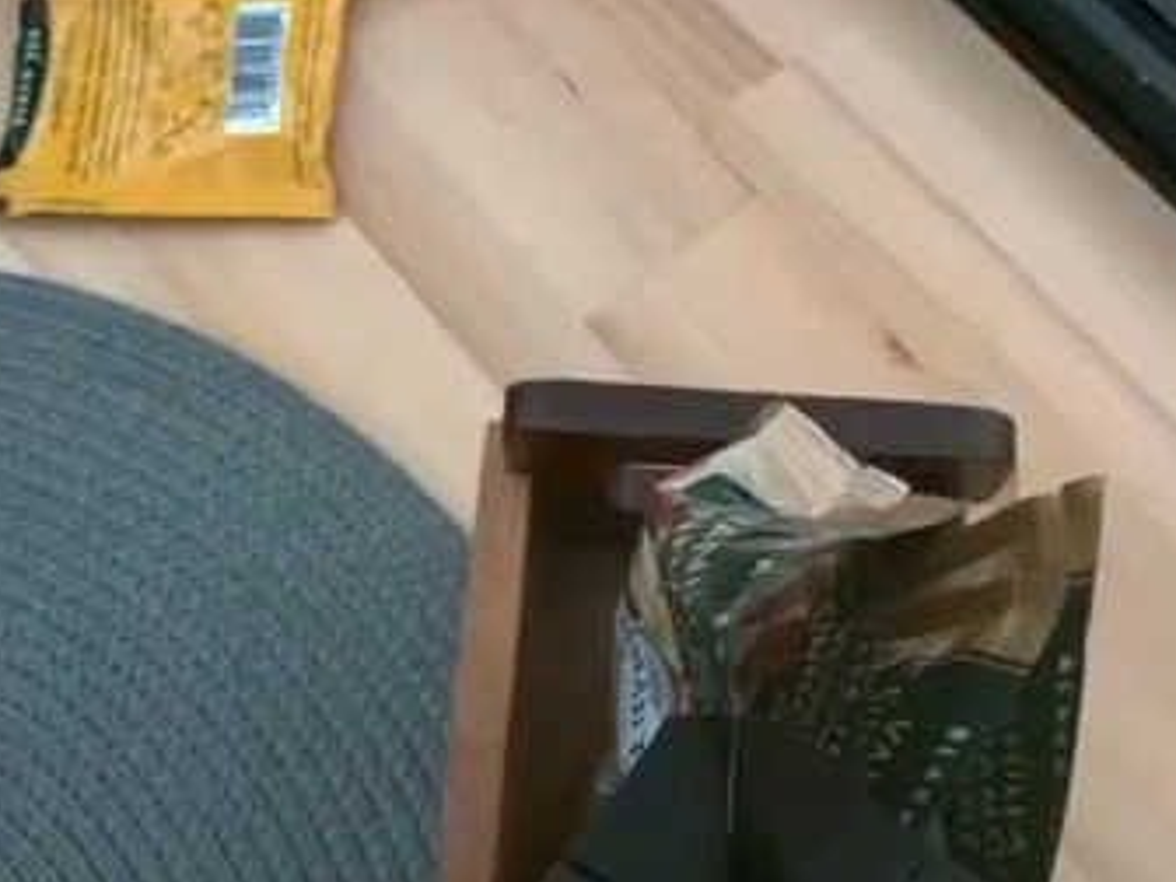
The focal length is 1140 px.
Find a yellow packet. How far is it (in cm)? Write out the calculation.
Pixel: (176, 47)
Edges: (17, 85), (335, 90)
Span in the image = sqrt((335 - 17)**2 + (90 - 85)**2) = 318 px
True span ~ 7.0 cm
Depth = focal length * true span / span in the image = 1140 * 7.0 / 318 = 25.1 cm
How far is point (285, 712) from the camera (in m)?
0.208
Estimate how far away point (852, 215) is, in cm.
23.1
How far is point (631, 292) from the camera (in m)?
0.229
